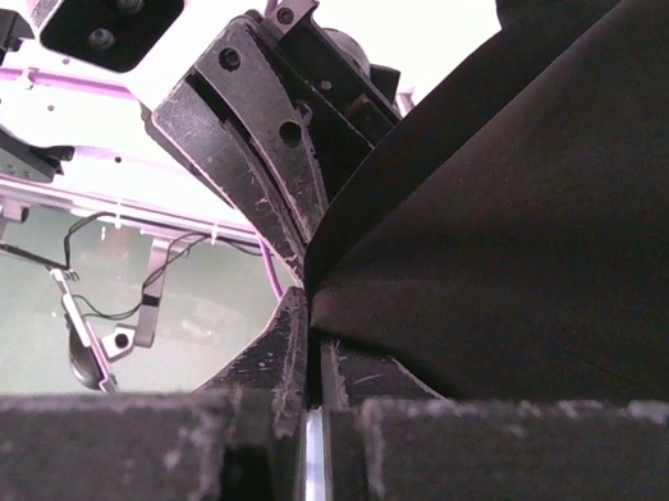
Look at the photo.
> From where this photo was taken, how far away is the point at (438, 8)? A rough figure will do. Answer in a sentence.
The distance from the camera to the point at (438, 8) is 0.72 m.
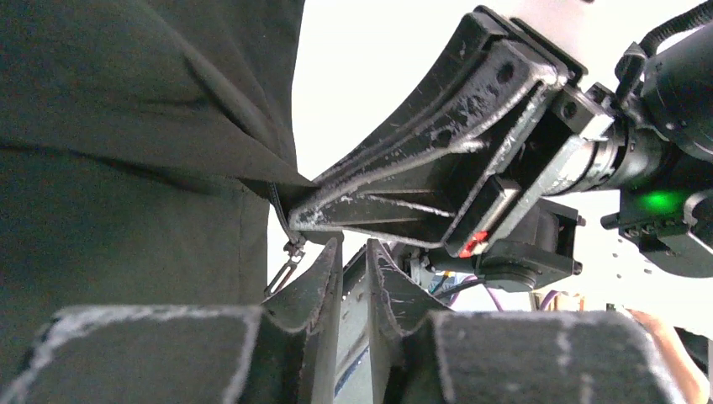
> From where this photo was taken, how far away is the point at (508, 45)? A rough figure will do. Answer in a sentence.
The distance from the camera to the point at (508, 45) is 0.13 m.
